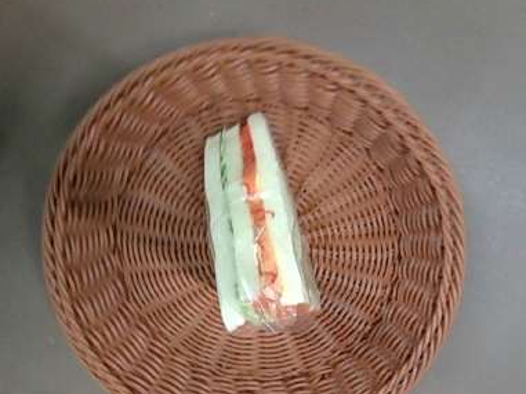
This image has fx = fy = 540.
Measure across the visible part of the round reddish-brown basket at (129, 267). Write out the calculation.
Actual size ≈ 29.0 cm
Edge pixels: (55, 177), (454, 311)
Size in the image = √((454 - 55)² + (311 - 177)²) = 421 px
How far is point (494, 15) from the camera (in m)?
0.387
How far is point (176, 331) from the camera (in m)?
0.427
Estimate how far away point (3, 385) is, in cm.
45.5
